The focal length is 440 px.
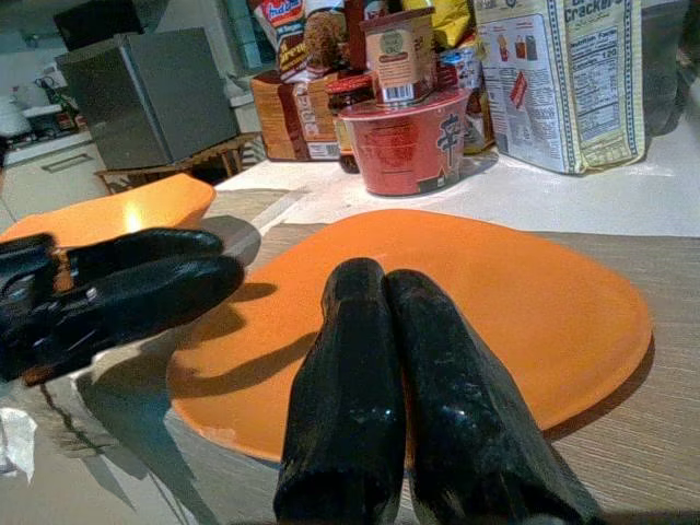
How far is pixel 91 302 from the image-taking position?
0.530 feet

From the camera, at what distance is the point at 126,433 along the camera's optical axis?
10.11 inches

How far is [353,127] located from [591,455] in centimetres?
34.1

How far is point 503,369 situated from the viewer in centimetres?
6.8

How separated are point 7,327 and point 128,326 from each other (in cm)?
4.0

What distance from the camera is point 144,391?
238 mm

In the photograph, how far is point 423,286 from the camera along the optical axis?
0.08 m

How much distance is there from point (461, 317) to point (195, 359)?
193mm

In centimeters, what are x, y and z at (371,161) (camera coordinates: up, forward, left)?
(9.3, 43.1, -2.0)

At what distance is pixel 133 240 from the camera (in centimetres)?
23.4

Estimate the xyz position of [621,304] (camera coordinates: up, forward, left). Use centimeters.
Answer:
(-2.2, 20.1, -12.5)

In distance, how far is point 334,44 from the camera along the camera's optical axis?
0.54m

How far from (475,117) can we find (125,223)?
0.38m

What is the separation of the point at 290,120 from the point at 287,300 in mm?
404

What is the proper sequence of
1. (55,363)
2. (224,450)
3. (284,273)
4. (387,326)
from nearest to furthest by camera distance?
(387,326) → (55,363) → (224,450) → (284,273)

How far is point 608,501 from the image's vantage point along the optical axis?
0.14 metres

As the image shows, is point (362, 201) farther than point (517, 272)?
Yes

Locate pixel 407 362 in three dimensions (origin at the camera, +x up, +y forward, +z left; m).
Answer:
(-0.016, 0.067, -0.009)

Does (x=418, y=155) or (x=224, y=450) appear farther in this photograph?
(x=418, y=155)

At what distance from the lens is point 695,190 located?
0.32 metres

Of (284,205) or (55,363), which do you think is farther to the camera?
(284,205)

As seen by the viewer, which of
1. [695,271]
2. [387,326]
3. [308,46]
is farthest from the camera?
[308,46]
